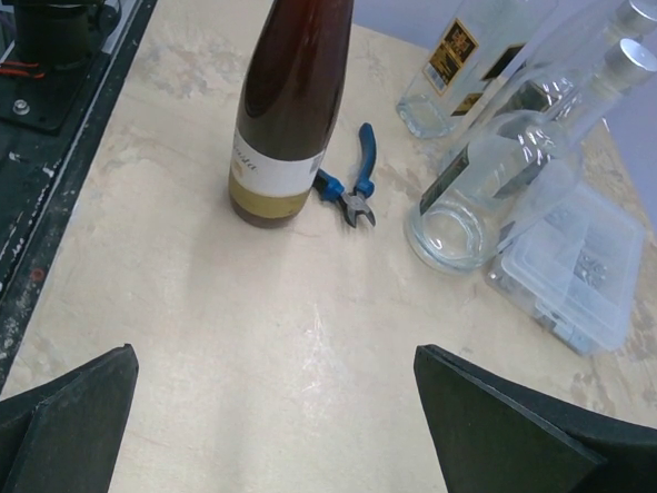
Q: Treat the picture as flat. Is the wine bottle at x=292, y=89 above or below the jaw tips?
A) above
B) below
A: A
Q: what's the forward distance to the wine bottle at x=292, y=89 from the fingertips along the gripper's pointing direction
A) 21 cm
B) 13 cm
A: A
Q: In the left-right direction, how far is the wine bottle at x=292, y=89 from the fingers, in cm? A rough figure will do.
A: Right by 1 cm
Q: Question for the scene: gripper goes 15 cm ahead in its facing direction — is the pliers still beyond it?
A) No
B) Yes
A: B
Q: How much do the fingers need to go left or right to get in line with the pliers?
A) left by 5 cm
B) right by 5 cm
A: B
